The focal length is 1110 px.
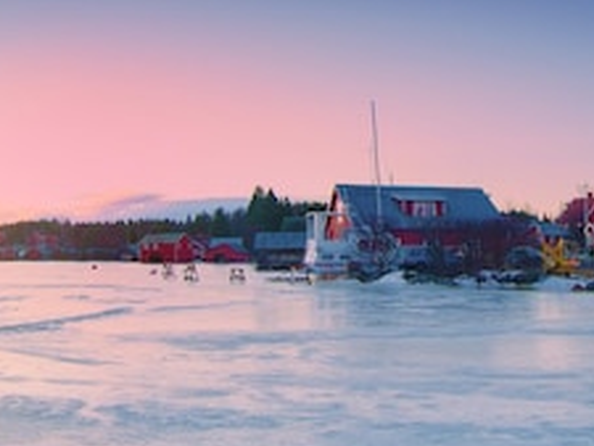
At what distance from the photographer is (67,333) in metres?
20.5

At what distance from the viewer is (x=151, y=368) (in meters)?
14.6

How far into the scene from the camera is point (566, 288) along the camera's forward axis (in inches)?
1528

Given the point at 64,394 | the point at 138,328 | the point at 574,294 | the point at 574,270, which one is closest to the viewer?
the point at 64,394

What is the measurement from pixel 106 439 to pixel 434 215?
58427 millimetres

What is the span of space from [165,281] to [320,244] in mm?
14252

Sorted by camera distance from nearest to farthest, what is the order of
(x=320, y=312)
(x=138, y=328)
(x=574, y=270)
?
(x=138, y=328) < (x=320, y=312) < (x=574, y=270)

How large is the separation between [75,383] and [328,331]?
8.67 m

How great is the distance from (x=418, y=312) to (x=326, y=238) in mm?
40927

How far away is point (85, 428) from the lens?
31.9 ft

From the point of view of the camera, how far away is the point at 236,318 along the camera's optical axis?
25.0m

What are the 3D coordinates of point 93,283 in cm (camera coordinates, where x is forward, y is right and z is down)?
(4872, -905, 270)

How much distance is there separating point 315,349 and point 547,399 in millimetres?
6064

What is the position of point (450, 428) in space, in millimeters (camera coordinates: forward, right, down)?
(9794, 1313, 1782)

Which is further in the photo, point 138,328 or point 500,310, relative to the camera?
point 500,310

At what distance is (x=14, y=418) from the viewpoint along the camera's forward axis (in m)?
10.3

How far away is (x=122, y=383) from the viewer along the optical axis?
12.9 m

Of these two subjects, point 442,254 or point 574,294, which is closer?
point 574,294

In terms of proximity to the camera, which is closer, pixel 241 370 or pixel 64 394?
pixel 64 394

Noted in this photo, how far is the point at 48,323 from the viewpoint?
76.5 ft

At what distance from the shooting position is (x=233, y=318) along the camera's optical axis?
25.1 m

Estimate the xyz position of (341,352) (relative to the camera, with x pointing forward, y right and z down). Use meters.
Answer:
(16.74, 0.65, 1.93)

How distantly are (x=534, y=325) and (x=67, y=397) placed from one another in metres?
12.5
